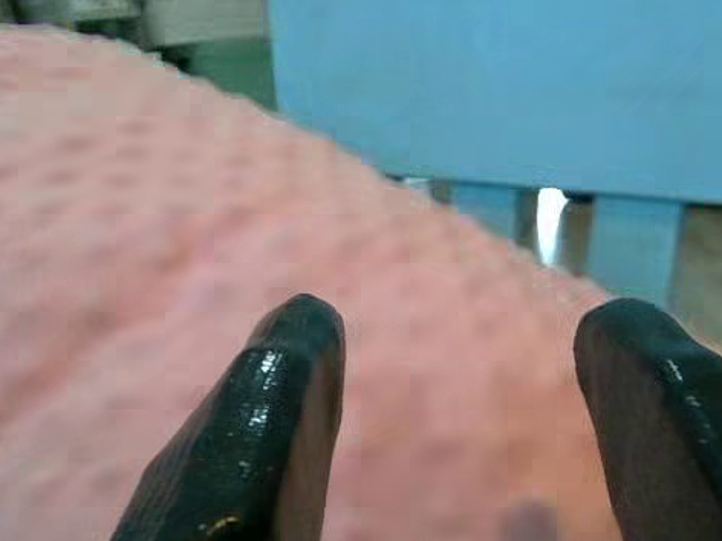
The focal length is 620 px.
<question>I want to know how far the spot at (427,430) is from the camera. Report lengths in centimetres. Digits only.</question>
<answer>13.3</answer>
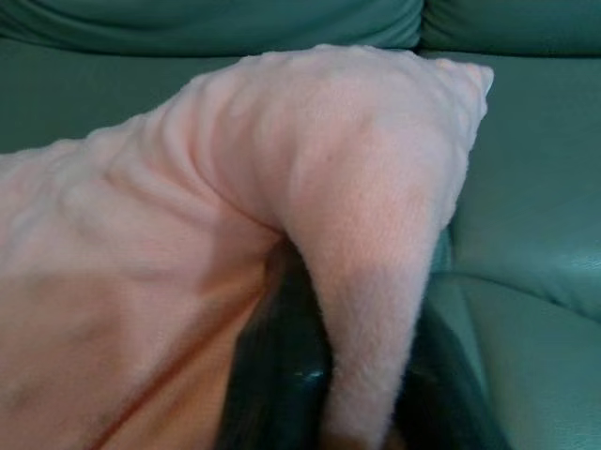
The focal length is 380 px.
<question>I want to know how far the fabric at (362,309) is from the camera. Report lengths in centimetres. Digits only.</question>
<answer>5.8</answer>
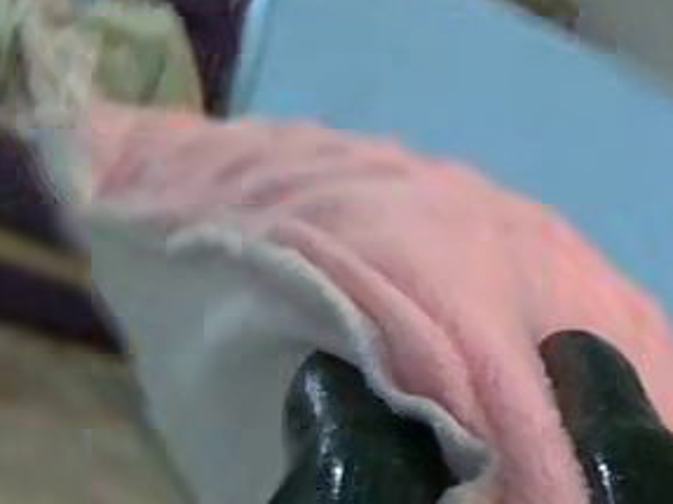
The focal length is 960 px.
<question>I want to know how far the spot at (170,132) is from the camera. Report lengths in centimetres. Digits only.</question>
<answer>16.4</answer>
